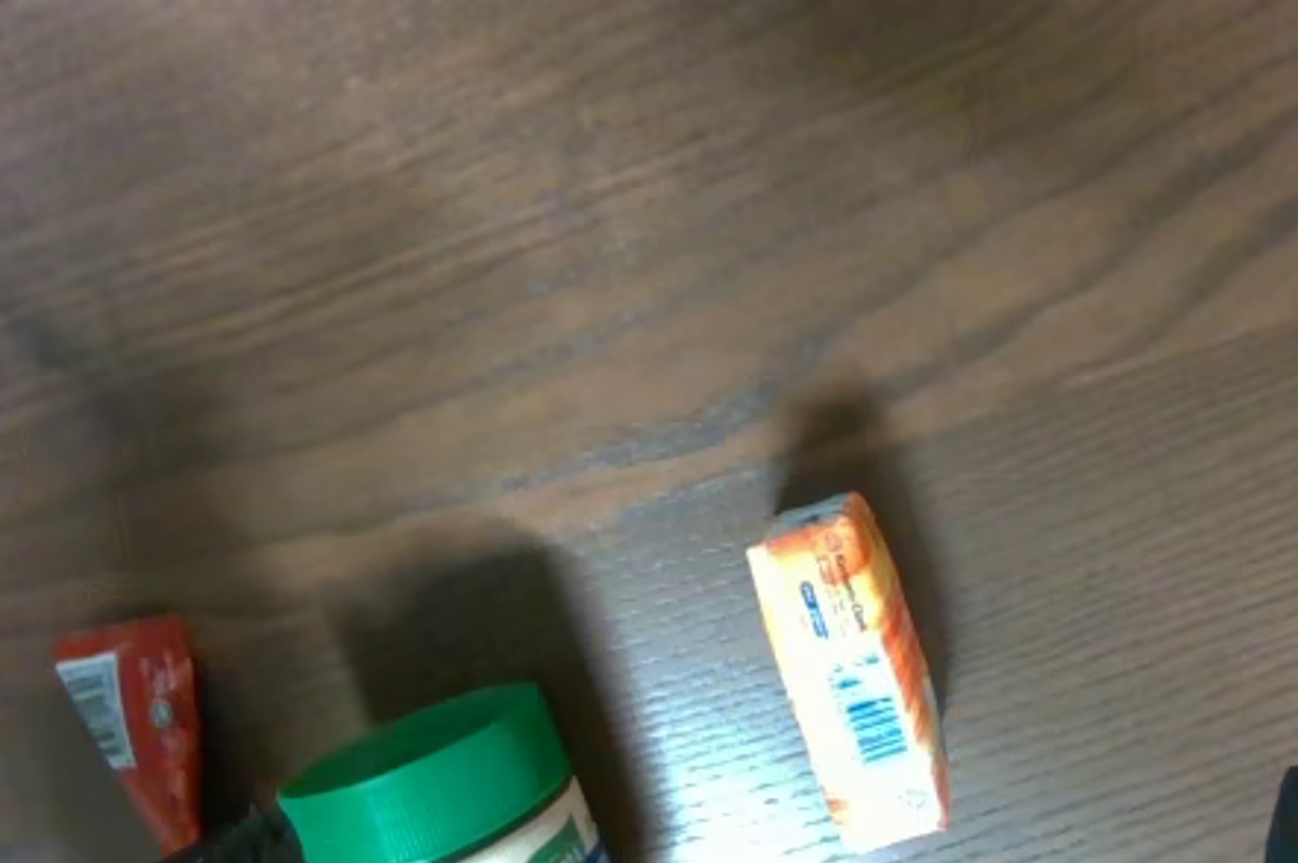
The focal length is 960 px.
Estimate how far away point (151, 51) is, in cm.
25.3
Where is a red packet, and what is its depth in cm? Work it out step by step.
Position in the image: (121, 664)
Opposite edges: (117, 627), (159, 840)
Size in pixels = sqrt((159 - 117)^2 + (840 - 627)^2) = 217 px
True size: about 6.1 cm
Distance = focal length * true size / size in pixels = 960 * 6.1 / 217 = 27.0 cm
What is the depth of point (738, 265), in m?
0.250
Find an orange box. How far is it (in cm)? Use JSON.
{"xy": [841, 629], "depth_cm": 20.6}
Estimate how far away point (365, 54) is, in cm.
24.9
